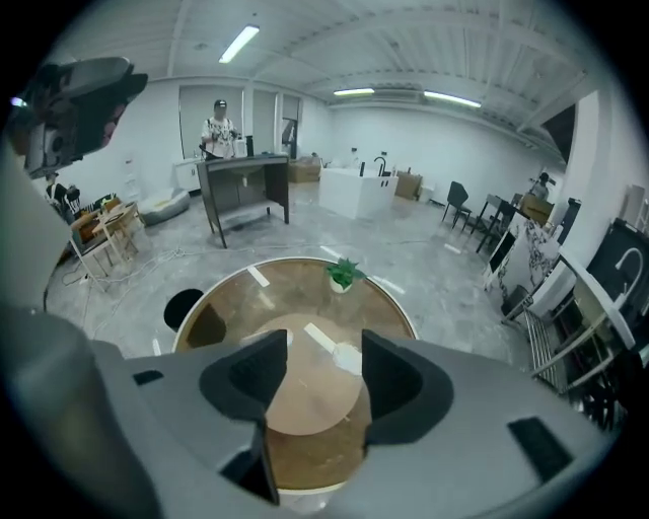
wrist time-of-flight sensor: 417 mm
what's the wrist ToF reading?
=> The wrist ToF sensor reads 417 mm.
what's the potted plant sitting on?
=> It's on a round brown table with a glossy top.
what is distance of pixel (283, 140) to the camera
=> approx. 12.7 feet
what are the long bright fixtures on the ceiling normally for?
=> lighting the room
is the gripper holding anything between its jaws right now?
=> No, the jaws are open and empty.
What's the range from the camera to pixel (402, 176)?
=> approx. 11.1 feet
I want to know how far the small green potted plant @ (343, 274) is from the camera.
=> approx. 1.3 feet
